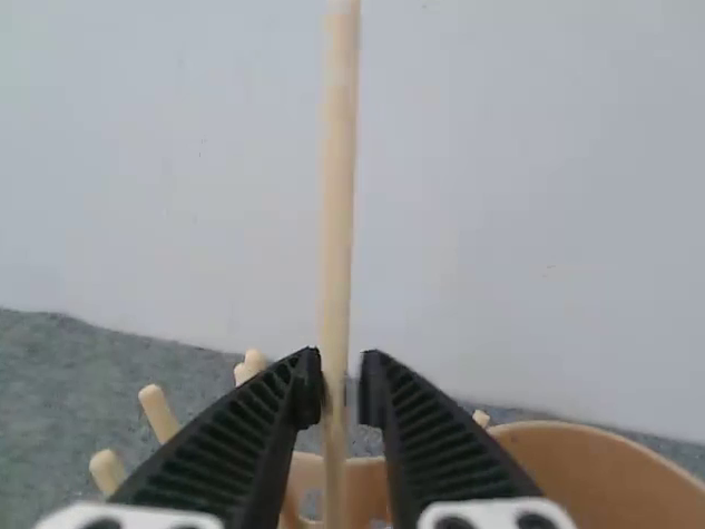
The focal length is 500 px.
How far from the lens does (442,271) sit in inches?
14.92

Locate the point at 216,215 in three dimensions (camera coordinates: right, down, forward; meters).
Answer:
(-0.105, -0.038, 0.391)

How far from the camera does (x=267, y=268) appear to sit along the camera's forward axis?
0.407m

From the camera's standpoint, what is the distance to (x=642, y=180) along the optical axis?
325 millimetres

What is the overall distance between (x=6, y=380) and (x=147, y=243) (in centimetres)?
14.4

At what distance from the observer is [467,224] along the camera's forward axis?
0.358 m

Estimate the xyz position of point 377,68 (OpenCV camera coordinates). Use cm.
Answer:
(1.5, -12.2, 31.4)

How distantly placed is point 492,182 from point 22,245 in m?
0.387

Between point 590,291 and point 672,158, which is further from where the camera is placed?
point 590,291

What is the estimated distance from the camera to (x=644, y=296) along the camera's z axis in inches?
14.28

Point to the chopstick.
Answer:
[341,164]

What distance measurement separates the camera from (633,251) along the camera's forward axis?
1.143 ft

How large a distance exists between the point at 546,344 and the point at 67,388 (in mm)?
369

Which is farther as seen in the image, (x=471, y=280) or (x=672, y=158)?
(x=471, y=280)

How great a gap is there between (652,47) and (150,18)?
1.000ft

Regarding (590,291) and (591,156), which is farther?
(590,291)

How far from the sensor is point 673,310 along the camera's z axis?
0.363 meters

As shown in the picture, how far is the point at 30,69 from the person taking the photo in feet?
1.155
